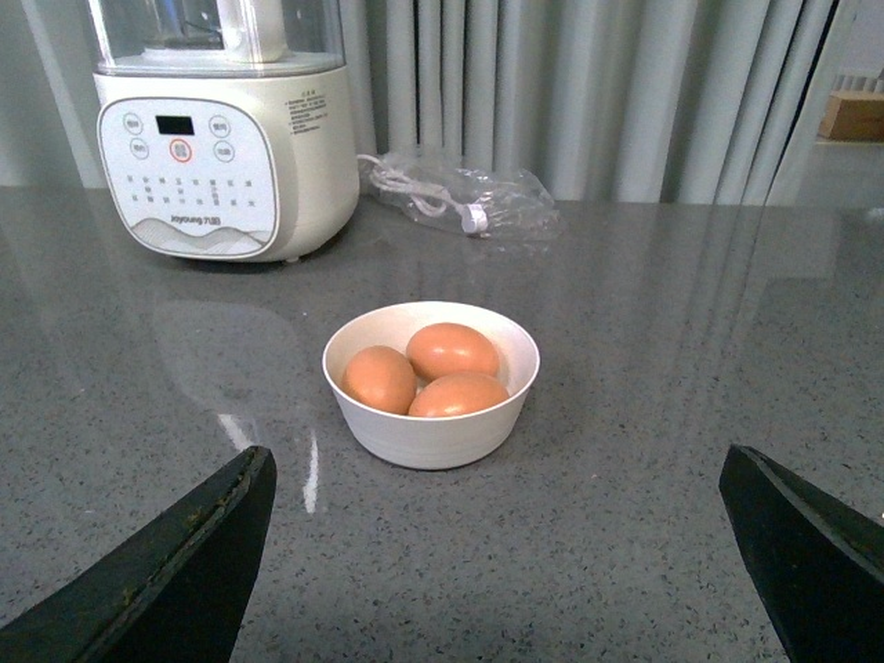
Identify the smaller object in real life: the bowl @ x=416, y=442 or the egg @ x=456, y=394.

The egg

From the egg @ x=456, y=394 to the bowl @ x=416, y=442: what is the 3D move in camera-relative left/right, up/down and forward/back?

Left: 2.0 centimetres; down: 2.3 centimetres; back: 0.9 centimetres

